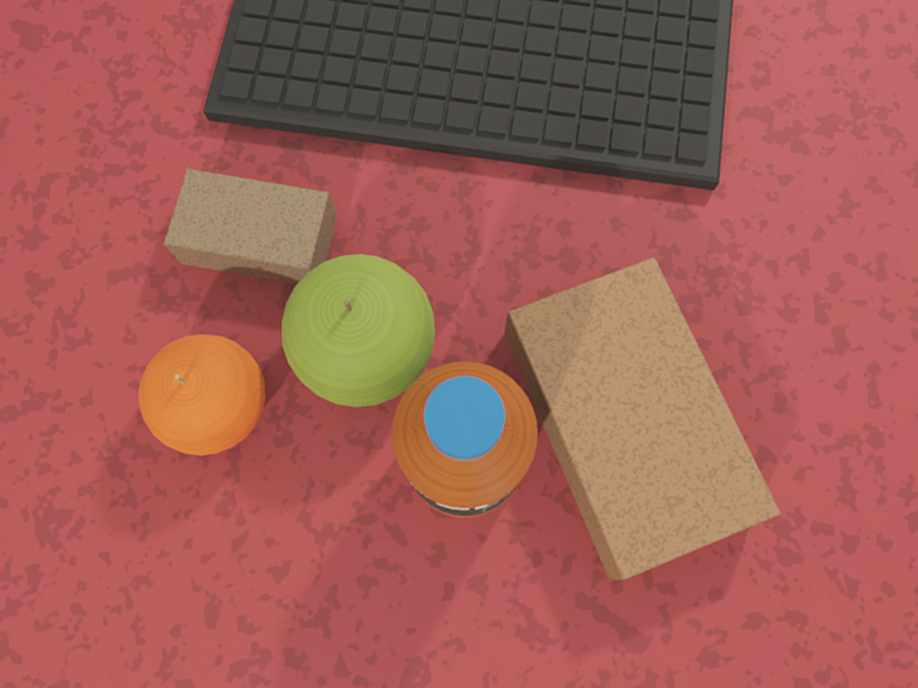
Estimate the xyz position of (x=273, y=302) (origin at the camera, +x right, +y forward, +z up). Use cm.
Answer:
(-10.4, 43.7, 2.3)

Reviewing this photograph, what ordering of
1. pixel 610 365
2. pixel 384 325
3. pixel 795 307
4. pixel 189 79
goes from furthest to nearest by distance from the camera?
pixel 189 79, pixel 795 307, pixel 610 365, pixel 384 325

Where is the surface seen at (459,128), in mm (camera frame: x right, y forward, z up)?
(0, 448, 124)

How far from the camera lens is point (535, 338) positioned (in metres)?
0.39

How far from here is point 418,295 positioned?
38.1 cm

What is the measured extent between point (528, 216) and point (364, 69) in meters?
0.13

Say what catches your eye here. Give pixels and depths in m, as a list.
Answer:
- bottle (465, 438): 0.287 m

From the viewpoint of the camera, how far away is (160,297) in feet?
1.44

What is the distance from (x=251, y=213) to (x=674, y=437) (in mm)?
248

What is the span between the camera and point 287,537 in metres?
0.40

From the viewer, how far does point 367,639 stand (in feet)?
1.28

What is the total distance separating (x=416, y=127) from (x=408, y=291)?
4.91 inches

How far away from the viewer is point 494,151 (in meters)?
0.45

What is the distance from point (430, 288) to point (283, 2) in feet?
0.65

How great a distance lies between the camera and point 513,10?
46.7 centimetres

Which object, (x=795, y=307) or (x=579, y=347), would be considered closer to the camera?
(x=579, y=347)

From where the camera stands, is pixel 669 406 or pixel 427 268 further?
pixel 427 268

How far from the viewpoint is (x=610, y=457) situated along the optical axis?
14.73 inches
